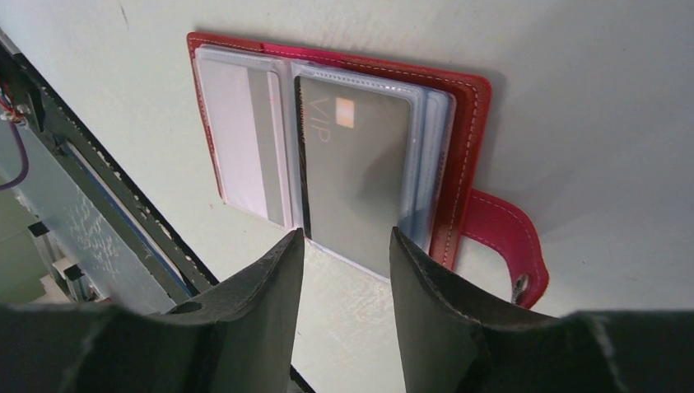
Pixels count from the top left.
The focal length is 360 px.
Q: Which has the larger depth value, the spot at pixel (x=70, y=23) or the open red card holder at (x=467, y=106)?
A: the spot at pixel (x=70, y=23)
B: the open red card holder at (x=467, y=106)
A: A: the spot at pixel (x=70, y=23)
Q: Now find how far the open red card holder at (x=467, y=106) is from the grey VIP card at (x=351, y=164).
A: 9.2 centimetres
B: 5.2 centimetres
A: B: 5.2 centimetres
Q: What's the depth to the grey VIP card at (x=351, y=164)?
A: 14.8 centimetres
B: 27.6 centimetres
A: A: 14.8 centimetres
